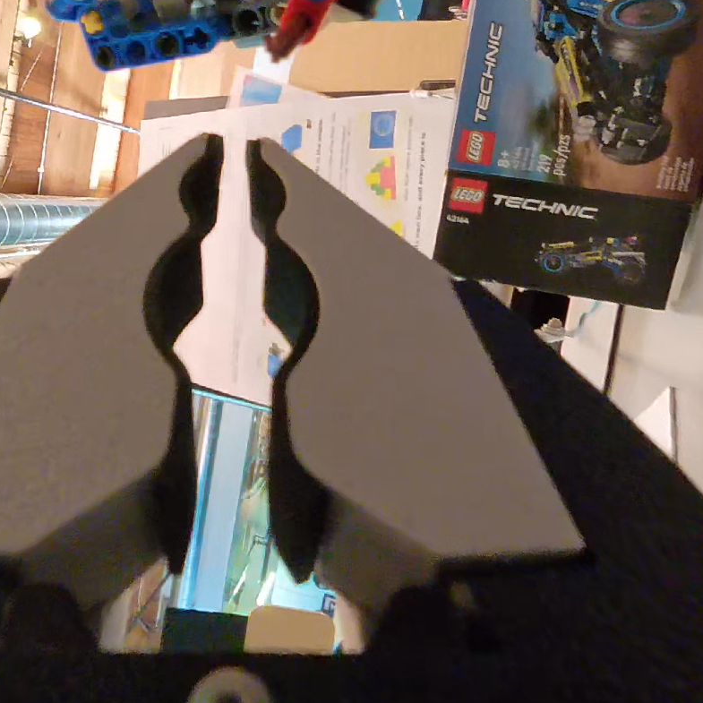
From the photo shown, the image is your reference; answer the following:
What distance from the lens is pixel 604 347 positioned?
59.7 centimetres

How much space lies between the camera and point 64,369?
80mm

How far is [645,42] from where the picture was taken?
1.354ft

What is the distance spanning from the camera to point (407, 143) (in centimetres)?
57.3

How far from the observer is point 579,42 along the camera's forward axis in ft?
1.36

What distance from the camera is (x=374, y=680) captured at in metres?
0.06

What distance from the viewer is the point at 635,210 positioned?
446mm

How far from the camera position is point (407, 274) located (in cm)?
10.1
